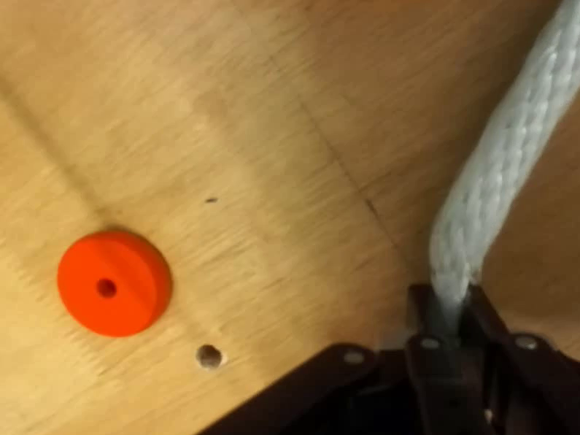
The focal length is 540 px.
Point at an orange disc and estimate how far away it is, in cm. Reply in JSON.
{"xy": [114, 279], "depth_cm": 17.9}
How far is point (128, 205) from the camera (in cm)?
18.1
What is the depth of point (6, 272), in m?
0.195
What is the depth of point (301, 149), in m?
0.168
